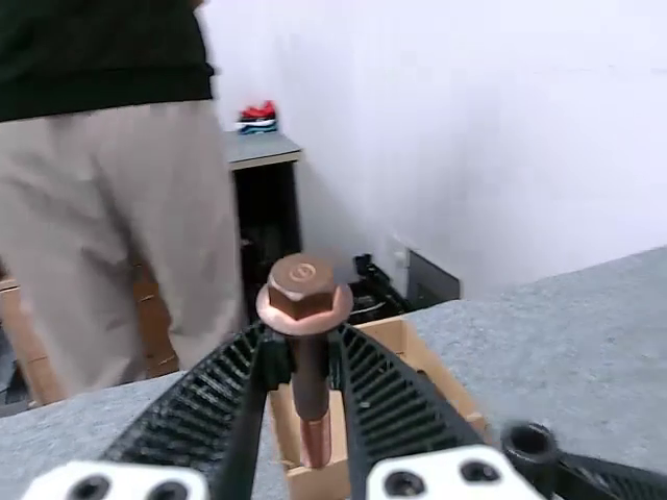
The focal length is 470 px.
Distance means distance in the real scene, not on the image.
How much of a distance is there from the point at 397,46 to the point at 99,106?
92.1 cm

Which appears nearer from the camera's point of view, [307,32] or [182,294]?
[182,294]

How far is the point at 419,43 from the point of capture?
47.47 inches

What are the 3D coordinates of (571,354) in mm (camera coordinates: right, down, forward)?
(244, 107, 462)

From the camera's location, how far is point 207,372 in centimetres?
10.4

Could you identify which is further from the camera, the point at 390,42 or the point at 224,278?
the point at 390,42

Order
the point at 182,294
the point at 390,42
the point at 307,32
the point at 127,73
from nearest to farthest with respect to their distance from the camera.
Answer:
the point at 127,73 < the point at 182,294 < the point at 390,42 < the point at 307,32

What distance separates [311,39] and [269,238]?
0.779m

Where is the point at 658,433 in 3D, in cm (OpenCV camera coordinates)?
(25.9, 14.5, 36.2)

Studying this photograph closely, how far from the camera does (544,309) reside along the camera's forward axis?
539mm

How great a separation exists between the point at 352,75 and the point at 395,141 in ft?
0.857

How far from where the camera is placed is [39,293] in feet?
2.401

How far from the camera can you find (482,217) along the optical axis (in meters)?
1.140

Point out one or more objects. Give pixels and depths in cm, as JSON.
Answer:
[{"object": "copper bolt", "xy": [300, 349], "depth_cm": 12.1}]

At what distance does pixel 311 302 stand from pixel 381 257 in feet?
5.598

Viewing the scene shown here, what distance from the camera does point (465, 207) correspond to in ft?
3.940

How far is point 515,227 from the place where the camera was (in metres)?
1.031

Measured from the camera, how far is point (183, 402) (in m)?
0.095
